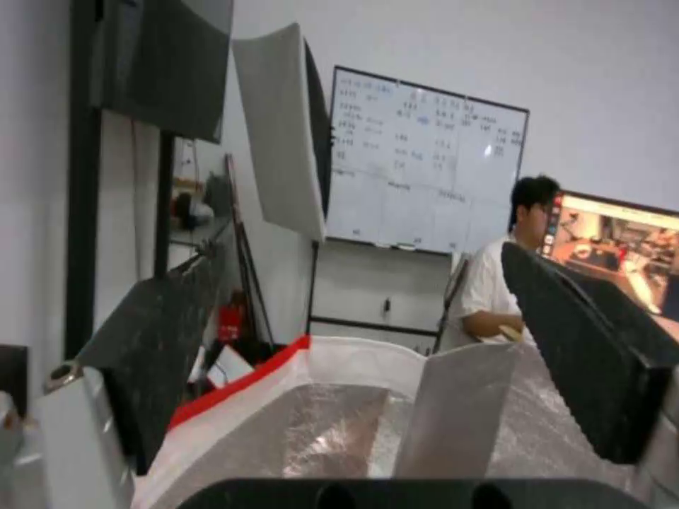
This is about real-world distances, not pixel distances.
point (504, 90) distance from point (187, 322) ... 11.1 ft
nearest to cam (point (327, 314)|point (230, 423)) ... point (230, 423)
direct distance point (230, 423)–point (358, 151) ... 8.9 ft
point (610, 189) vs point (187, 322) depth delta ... 10.1 ft
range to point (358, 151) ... 9.2 ft
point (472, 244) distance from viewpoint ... 10.0 ft
